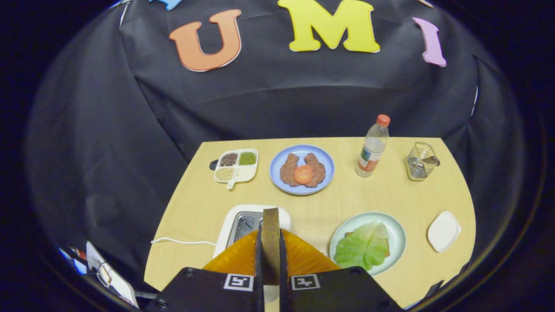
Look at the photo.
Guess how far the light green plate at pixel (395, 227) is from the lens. About 31.8 centimeters.
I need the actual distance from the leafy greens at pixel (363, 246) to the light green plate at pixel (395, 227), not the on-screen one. About 11.2 centimeters.
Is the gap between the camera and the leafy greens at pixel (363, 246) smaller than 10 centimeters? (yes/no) No.
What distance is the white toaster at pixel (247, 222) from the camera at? About 28.6 centimeters.
